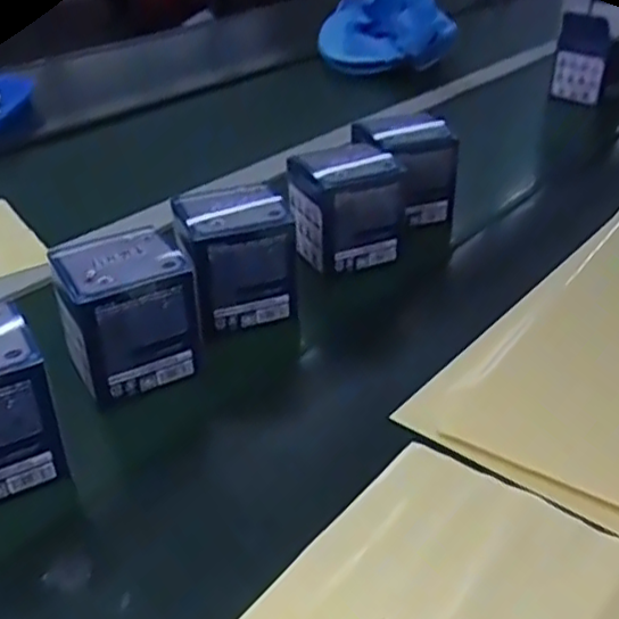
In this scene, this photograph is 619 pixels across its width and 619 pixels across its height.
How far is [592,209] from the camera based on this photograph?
0.83 metres

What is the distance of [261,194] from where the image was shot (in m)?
0.59

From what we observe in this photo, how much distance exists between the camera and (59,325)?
1.799 ft

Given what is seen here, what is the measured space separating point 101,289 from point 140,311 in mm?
31

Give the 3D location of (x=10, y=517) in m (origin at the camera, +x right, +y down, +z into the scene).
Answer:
(-0.183, 0.127, 0.450)

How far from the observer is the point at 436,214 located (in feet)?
2.40

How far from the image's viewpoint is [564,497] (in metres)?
0.44

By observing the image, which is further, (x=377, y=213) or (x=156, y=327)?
(x=377, y=213)

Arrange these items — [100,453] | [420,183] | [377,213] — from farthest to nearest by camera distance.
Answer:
[420,183], [377,213], [100,453]

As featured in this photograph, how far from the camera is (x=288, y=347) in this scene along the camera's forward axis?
2.032ft

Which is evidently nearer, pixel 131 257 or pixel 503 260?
pixel 131 257

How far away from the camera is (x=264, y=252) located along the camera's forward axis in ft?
1.85

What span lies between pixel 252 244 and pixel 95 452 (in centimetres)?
19.8

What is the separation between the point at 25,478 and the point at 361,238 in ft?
1.13

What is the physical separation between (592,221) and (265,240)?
449 millimetres

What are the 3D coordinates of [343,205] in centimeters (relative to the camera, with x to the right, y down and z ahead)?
(2.8, -8.8, 62.6)

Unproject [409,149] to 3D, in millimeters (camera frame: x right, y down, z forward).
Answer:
(97, -156, 722)

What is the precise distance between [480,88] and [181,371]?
92.2 centimetres

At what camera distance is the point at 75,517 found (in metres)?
0.47

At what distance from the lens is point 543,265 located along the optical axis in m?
0.97

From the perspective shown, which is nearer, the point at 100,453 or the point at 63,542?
the point at 63,542

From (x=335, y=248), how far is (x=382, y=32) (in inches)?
30.05

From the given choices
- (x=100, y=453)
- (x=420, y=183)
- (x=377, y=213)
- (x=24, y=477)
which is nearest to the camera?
(x=24, y=477)
